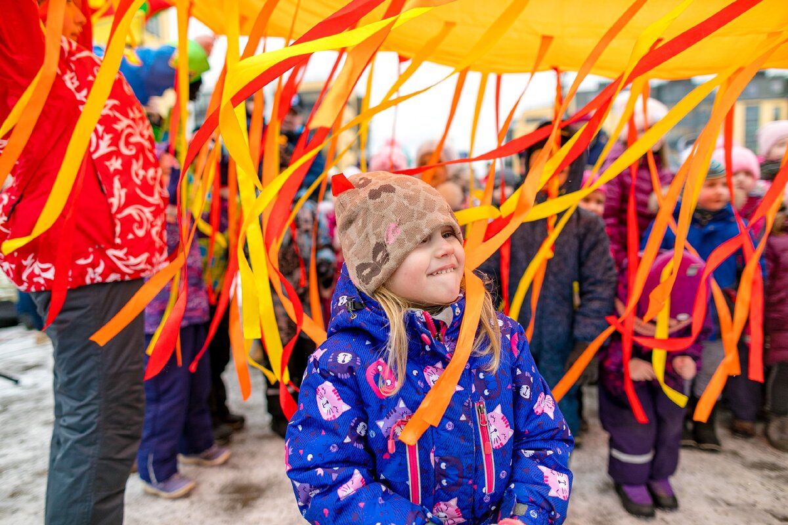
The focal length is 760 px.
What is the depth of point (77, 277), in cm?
171.6
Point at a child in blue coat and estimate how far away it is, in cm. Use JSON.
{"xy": [726, 277], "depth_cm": 263.8}
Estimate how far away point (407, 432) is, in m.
1.38
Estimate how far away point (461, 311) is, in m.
1.48
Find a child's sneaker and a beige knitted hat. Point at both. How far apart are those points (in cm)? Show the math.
Child's sneaker: pixel (170, 487), depth ~ 230.8 cm
Beige knitted hat: pixel (385, 222), depth ~ 144.8 cm
Difference across the image ~ 100.6 cm
Depth difference = 230.8 - 144.8 = 86.0 cm
Distance = sqrt(difference across the image**2 + depth difference**2) = sqrt(100.6**2 + 86.0**2) = 132.3 cm
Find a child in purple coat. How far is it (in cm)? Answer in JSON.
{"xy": [177, 387], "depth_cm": 235.0}
